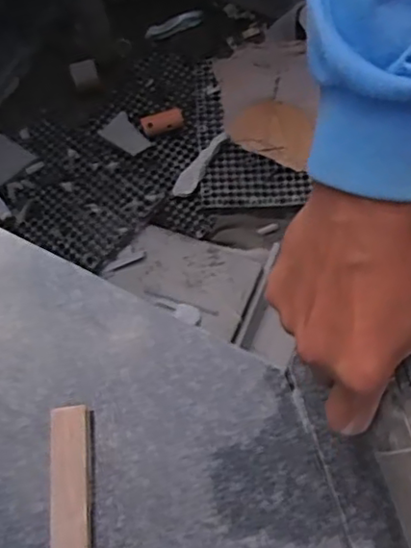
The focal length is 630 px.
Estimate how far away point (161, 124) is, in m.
1.764
